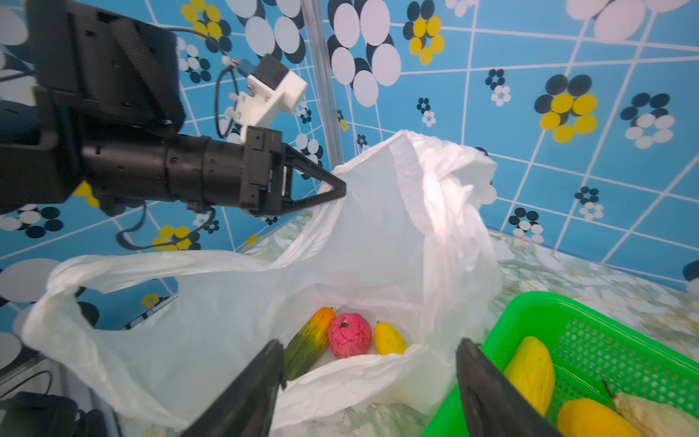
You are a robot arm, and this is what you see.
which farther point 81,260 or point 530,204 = point 530,204
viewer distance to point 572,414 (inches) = 11.0
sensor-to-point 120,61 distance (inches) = 6.3
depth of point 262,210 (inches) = 8.8
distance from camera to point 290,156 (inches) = 9.4
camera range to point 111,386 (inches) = 6.4
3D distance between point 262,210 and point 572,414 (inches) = 15.8
